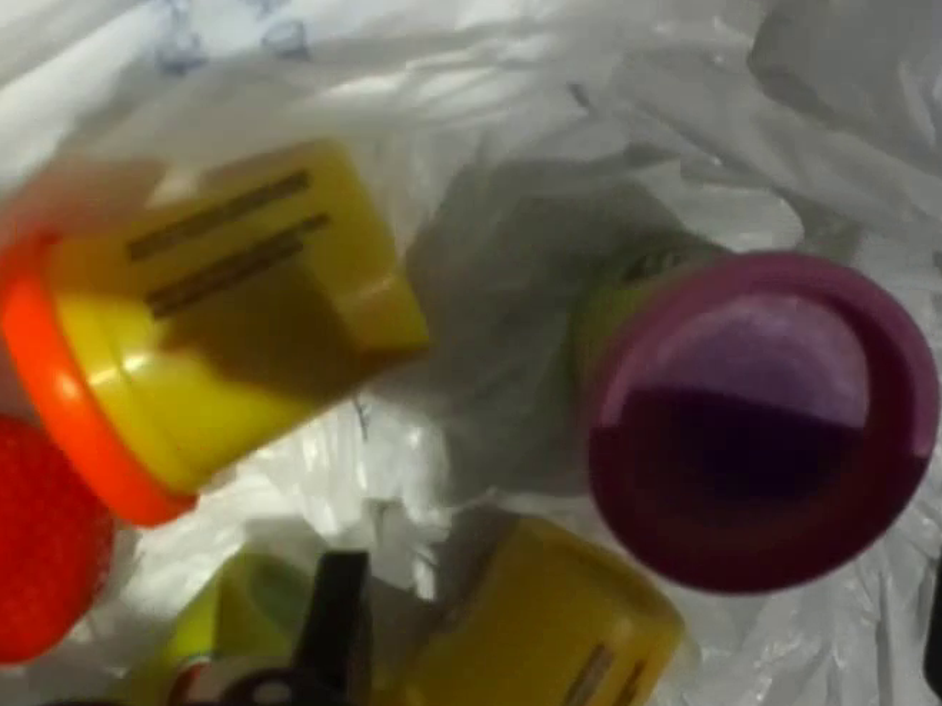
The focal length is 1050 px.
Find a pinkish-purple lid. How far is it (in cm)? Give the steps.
Position in the image: (766, 383)
Endpoints: (585, 423), (936, 423)
Span in the image = 936 - 585 = 351 px
Actual span ≈ 5.1 cm
Distance from the camera = focal length × actual span / span in the image = 1050 × 5.1 / 351 = 15.3 cm
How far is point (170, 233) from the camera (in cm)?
15.6
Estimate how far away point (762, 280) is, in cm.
14.5
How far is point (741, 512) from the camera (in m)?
0.159
